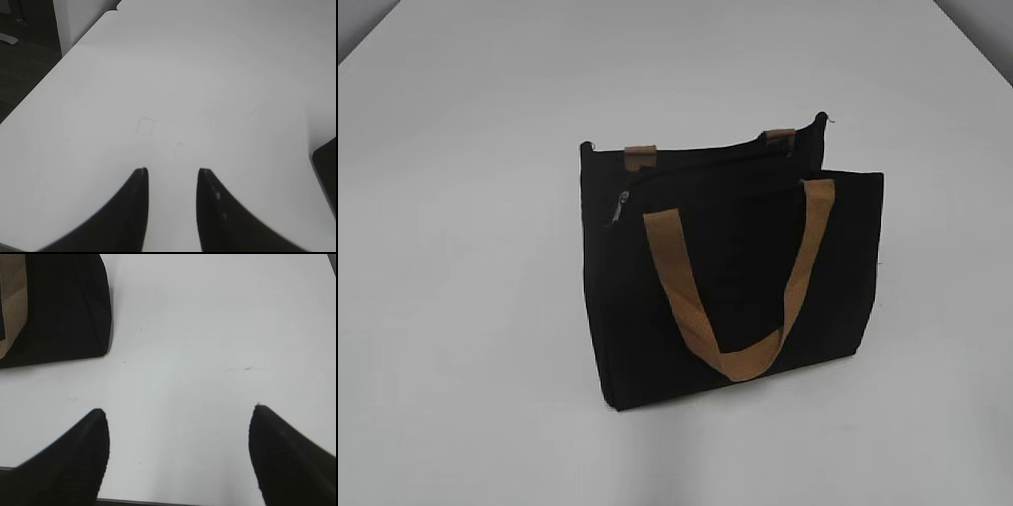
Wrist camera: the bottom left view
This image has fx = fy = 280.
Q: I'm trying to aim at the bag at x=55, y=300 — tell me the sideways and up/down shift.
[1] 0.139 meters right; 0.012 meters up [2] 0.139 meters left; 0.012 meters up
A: 2
